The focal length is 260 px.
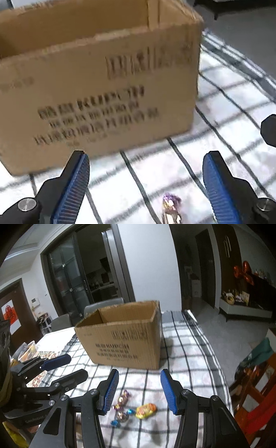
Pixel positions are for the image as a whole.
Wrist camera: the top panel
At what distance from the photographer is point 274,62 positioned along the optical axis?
1645 millimetres

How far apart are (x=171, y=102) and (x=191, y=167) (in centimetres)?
8.0

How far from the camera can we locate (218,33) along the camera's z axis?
1.968m

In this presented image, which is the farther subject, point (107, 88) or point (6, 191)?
point (6, 191)

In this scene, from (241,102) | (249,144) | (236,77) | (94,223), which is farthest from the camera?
(236,77)

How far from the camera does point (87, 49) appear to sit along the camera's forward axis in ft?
0.640

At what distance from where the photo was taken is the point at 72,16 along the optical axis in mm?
309

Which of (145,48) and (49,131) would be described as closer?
(145,48)

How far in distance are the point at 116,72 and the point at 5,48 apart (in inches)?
7.53

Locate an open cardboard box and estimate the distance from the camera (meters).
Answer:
[82,79], 0.213 meters

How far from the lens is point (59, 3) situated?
29.2cm

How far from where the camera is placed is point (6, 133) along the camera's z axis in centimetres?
22.7

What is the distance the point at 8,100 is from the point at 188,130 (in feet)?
0.692

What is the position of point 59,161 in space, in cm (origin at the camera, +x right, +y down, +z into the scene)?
(-9.0, 5.8, 27.8)

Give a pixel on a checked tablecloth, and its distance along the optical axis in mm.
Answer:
(231, 108), 346 mm

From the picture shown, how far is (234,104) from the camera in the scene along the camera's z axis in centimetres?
35.2

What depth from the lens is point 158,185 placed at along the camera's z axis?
0.270 m

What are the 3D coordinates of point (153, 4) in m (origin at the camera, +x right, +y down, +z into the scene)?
(0.020, -0.142, 0.314)

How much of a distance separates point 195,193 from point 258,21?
94.03 inches
